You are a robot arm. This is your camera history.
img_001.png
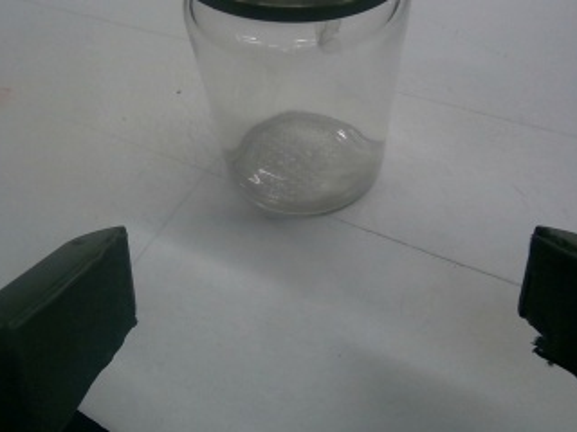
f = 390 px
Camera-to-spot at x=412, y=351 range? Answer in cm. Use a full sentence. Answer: Seen from the camera, the spot at x=412, y=351 lies at a depth of 13.9 cm.
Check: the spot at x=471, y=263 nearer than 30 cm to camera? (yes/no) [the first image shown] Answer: yes
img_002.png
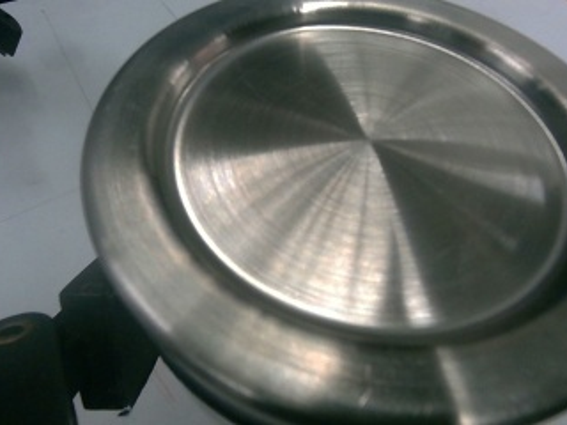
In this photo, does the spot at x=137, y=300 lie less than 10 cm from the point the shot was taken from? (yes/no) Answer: yes
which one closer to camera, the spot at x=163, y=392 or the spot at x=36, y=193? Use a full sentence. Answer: Of the spot at x=163, y=392 and the spot at x=36, y=193, the lower depth value goes to the spot at x=163, y=392.
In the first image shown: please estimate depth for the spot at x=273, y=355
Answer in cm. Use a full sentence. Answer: The spot at x=273, y=355 has a depth from the camera of 14.1 cm.
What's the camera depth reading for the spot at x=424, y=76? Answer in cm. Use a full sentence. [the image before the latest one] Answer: The spot at x=424, y=76 has a depth from the camera of 22.1 cm.
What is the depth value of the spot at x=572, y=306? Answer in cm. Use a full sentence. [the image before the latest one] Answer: The picture puts the spot at x=572, y=306 at a depth of 7.5 cm.
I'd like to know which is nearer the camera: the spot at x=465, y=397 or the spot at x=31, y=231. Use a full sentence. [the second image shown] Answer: In the comparison between the spot at x=465, y=397 and the spot at x=31, y=231, the closer to the camera is the spot at x=465, y=397.
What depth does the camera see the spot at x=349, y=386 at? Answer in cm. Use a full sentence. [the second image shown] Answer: The range from the camera to the spot at x=349, y=386 is 5.6 cm.
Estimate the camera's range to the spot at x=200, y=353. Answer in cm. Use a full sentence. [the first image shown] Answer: Judging by eye, the spot at x=200, y=353 is 14.3 cm from the camera.
